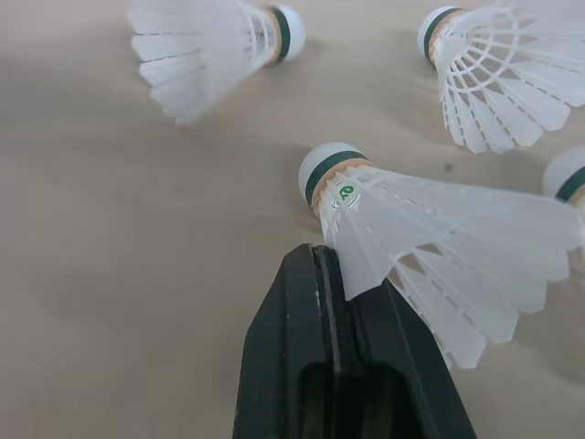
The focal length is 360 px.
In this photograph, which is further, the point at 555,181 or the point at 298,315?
the point at 555,181

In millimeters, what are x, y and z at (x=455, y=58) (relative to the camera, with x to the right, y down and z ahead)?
(75, -75, 163)

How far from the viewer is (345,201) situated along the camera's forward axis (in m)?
0.11

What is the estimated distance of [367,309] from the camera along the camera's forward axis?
0.06m

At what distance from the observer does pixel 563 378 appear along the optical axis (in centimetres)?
9.2

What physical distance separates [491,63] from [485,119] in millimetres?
24

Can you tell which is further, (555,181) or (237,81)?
(237,81)

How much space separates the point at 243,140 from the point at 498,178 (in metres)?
0.11

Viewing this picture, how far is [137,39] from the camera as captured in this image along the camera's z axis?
0.15m

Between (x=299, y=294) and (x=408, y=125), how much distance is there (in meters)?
0.12

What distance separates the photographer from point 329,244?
98mm

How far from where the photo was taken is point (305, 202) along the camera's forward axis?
0.13m

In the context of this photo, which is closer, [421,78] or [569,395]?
[569,395]

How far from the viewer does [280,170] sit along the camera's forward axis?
0.14m

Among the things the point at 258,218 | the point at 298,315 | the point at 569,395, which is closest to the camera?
the point at 298,315

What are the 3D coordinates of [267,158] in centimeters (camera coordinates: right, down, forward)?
(-1.1, -2.5, 14.3)

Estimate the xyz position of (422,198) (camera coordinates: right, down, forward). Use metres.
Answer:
(0.035, -0.006, 0.096)

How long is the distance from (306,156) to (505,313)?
0.277 ft

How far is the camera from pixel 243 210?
12.6cm

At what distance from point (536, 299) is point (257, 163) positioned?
102 mm

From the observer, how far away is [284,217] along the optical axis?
0.12 m

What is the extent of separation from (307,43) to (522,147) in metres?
0.12

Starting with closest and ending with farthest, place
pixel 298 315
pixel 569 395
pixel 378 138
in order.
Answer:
pixel 298 315, pixel 569 395, pixel 378 138
